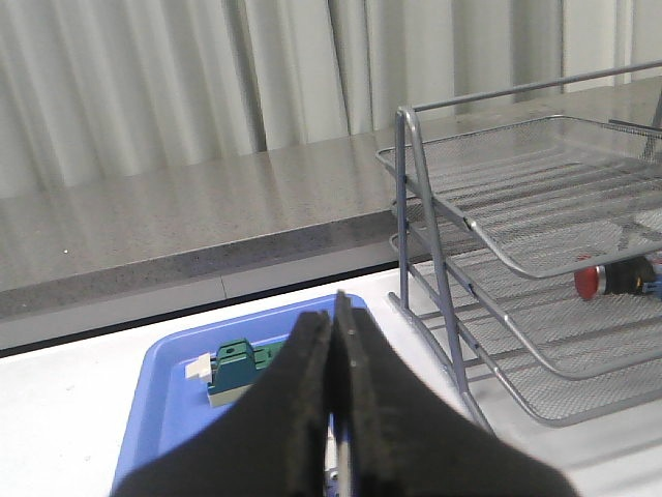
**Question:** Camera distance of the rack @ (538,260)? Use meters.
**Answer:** around 0.382 meters

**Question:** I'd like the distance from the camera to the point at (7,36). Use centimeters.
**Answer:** around 113.0 centimeters

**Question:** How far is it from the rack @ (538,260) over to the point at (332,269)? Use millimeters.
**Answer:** around 406 millimeters

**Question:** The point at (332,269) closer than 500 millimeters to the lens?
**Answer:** nope

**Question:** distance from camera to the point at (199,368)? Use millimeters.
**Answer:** around 523 millimeters

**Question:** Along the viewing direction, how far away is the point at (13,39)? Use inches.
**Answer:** around 44.3 inches

